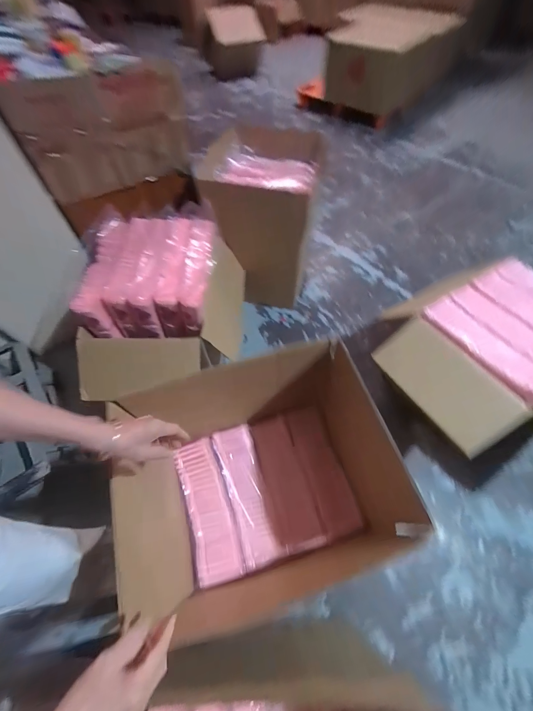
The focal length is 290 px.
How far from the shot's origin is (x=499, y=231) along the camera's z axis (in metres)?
1.77

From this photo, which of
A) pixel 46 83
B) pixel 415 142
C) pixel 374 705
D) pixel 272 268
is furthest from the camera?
pixel 415 142

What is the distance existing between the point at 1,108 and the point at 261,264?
958 mm

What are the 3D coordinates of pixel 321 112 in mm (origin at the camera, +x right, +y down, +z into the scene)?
(433, -1895, 2275)

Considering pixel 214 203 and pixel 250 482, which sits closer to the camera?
pixel 250 482

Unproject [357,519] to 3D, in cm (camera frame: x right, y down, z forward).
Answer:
(25.2, 45.4, 80.9)

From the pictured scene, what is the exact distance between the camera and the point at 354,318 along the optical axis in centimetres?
146.7

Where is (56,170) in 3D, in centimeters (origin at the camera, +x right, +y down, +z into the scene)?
(-66.4, -58.5, 92.1)

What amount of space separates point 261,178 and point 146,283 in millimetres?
693

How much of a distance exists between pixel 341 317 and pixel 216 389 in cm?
88.8

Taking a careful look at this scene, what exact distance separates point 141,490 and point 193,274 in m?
0.66

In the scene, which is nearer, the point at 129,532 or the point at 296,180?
the point at 129,532

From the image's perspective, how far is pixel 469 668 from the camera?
785mm

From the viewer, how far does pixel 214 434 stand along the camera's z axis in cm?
91.6

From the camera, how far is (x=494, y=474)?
1.02 meters

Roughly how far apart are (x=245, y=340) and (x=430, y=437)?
2.933 ft

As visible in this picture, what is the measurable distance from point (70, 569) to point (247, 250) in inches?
48.45

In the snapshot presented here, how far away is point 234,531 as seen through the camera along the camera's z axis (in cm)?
82.3

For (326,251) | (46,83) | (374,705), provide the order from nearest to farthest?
(374,705), (46,83), (326,251)

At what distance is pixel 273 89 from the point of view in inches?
79.69

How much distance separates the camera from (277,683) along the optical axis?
0.41 m

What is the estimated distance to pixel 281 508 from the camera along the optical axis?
86.2cm

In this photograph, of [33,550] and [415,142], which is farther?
[415,142]
